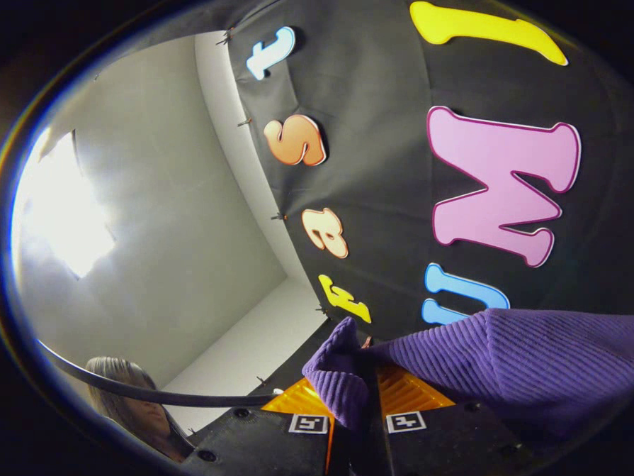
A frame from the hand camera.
The range from the camera to the spot at pixel (361, 189) is 22 inches.
A string stretched from the spot at pixel (243, 195) to the spot at pixel (339, 159) would measure 67 inches.
Behind the spot at pixel (533, 176), at a greater camera distance, sits the spot at pixel (382, 182), by 11 inches.
The spot at pixel (339, 159) is at a depth of 22 inches.
The real-world distance between the spot at pixel (337, 115) and the spot at pixel (382, 182) is approximately 9 inches.
The distance from the camera to the spot at pixel (337, 115) is 19 inches.
The spot at pixel (245, 362) and the spot at pixel (361, 189) are 83 inches apart.
